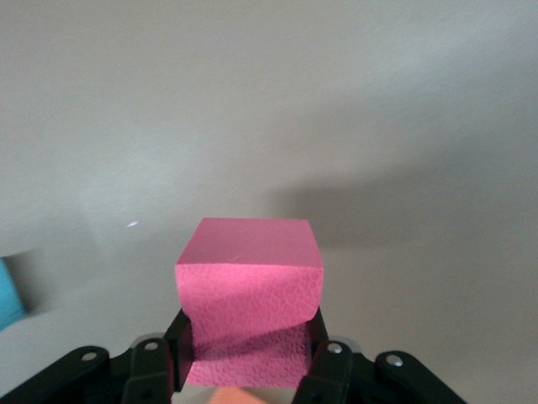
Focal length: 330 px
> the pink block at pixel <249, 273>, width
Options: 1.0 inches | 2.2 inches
2.2 inches
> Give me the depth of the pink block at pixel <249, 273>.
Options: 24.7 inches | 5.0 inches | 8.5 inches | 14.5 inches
5.0 inches
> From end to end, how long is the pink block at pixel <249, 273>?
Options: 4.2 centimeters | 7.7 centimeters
7.7 centimeters
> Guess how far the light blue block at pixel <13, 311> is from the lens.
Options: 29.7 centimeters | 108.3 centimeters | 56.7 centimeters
29.7 centimeters
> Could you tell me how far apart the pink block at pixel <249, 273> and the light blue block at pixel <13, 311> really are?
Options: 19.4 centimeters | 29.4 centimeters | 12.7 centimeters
29.4 centimeters
